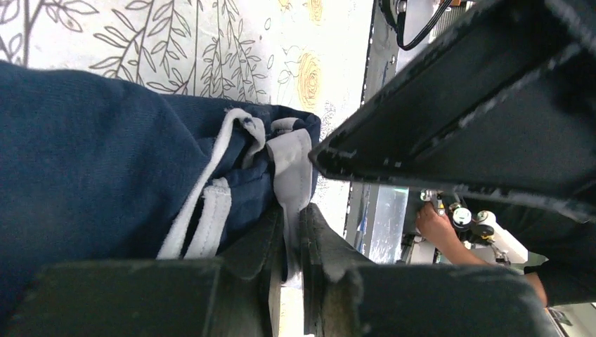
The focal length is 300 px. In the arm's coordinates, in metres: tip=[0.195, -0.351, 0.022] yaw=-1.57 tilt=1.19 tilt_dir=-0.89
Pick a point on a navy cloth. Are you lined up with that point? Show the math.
Navy cloth: at (106, 142)
Where the gripper would land if lowered vertically: (272, 205)
Gap right in the image ≈ -0.086 m
Gap up in the image ≈ 0.045 m
Image right, in the arm's axes = (cos(yaw), sin(yaw)) = (cos(-1.57), sin(-1.57)) = (0.001, -1.000)
Image up, in the arm's axes = (-sin(yaw), cos(yaw)) = (1.000, 0.001)
Move = gap right * image right + gap up * image up = -0.086 * (0.001, -1.000) + 0.045 * (1.000, 0.001) = (0.045, 0.086) m
New position = tip + move = (0.195, -0.351) + (0.045, 0.086) = (0.240, -0.265) m
Distance to move = sqrt(0.045^2 + 0.086^2) = 0.097 m
Lined up (within 0.02 m)? 0.097 >= 0.02, so no
